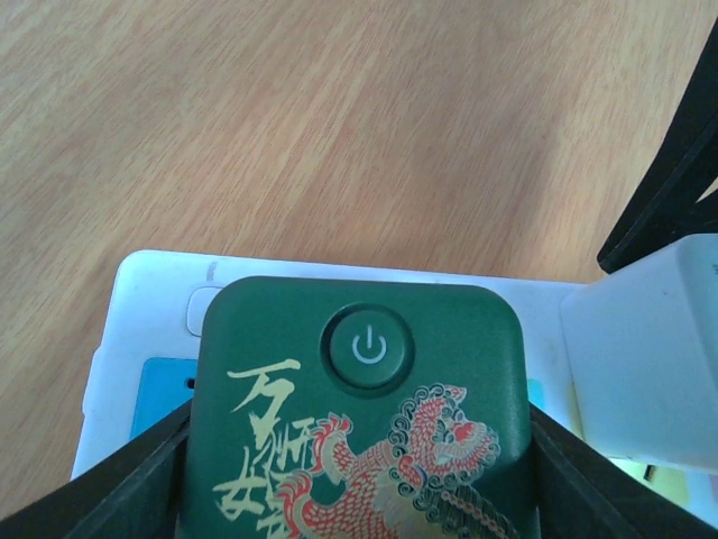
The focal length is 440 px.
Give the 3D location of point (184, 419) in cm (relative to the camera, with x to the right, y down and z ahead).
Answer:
(-3.0, 2.7, 7.6)

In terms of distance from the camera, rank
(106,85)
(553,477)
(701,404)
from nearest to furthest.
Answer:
(553,477), (701,404), (106,85)

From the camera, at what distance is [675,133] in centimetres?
10.3

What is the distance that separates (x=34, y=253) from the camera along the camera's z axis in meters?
0.159

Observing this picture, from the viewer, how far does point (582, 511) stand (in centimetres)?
5.2

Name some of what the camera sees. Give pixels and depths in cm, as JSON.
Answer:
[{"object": "strip", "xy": [146, 326], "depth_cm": 11.6}, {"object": "dark green plug", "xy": [359, 383], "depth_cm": 7.0}]

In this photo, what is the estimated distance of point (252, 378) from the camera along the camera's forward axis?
0.069 metres

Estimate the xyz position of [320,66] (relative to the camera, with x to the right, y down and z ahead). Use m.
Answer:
(-0.016, -0.090, 0.197)

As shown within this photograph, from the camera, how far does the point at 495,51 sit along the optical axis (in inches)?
8.28

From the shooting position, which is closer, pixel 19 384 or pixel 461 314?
pixel 461 314

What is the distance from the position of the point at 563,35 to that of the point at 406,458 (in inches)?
9.09

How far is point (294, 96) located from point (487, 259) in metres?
0.108

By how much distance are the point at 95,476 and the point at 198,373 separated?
0.063 feet

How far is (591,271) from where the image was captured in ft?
0.592

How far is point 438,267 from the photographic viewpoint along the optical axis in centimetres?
17.4

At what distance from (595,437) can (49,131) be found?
222mm

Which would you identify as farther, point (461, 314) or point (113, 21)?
point (113, 21)

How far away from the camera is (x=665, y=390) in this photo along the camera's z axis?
0.098 metres
